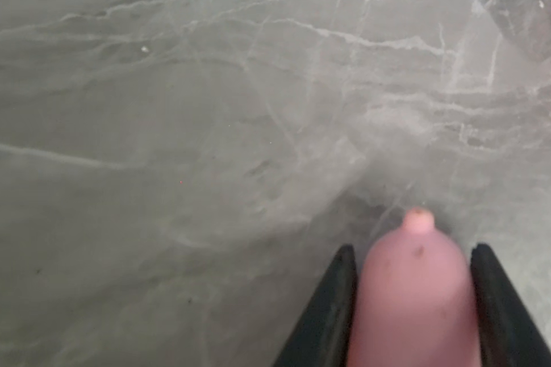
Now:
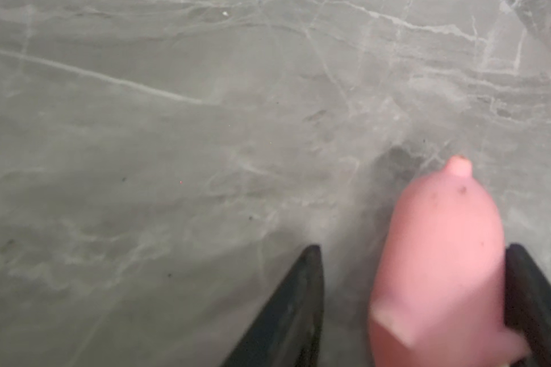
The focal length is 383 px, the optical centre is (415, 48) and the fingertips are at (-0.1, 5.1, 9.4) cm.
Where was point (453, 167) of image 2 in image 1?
[411, 223]
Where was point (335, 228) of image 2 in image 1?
[287, 300]
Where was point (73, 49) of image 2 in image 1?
out of view
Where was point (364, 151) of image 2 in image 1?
[317, 207]
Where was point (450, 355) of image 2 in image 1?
out of view
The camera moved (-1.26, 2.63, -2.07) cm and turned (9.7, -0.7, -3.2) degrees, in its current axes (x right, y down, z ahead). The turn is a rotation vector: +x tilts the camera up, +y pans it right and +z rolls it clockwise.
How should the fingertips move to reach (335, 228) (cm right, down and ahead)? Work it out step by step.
In image 1: (287, 300)
Lens distortion: small
With the camera's turn undone = (287, 300) rotated by (-9.7, 0.7, 3.2) degrees = (257, 395)
Parallax in y = 395 - 228 = 167 px
Pixels from centre = 395 - 48 = 347 px
Depth = (focal length × move down - pixels from centre × move ahead) / parallax = (383 × 2.63 - 347 × (-2.07)) / 167 = (1007.29 - (-718.29)) / 167 = 1725.58 / 167 = 10.3 cm
Right of the camera ≈ -2.2 cm
Down from the camera ≈ 4.6 cm
From the fingertips = (right, down, depth) - fingertips = (-2.2, 4.6, 10.3) - (-0.1, 5.1, 9.4) = (-2.1, -0.5, 0.9) cm
If I closed now, would that point be between the fingertips? maybe
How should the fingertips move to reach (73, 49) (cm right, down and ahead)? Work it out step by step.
In image 1: out of view, so can't triangulate
Depth by eye ≈ 11.8 cm
Right of the camera = (x - centre x) × depth / focal length = (73 - 415) × 11.8 / 383 = -10.5 cm
Down from the camera = (y - centre y) × depth / focal length = (49 - 48) × 11.8 / 383 = 0.0 cm
From the fingertips = (right, down, depth) - fingertips = (-10.5, 0.0, 11.8) - (-0.1, 5.1, 9.4) = (-10.4, -5.1, 2.4) cm
If I closed now, would that point be between the fingertips? no
